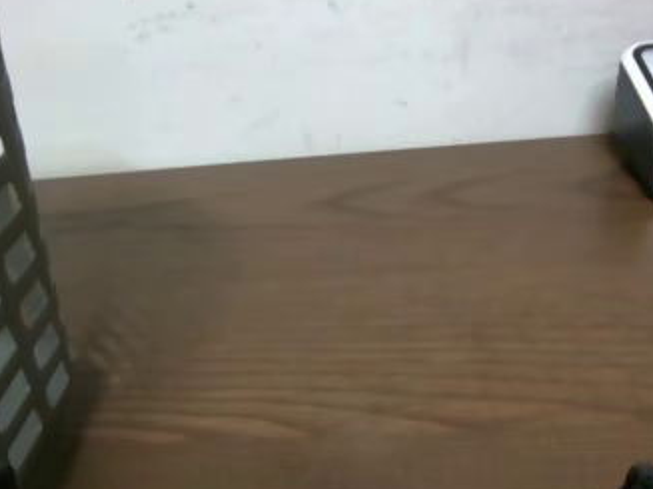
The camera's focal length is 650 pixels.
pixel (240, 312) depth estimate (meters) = 0.42
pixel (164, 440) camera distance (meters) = 0.33
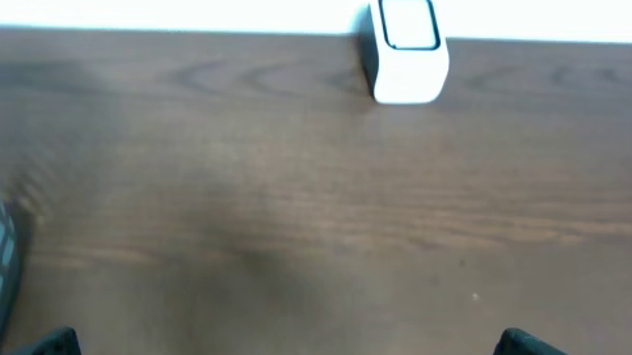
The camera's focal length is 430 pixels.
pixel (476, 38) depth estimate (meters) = 0.67
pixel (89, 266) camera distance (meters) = 0.36
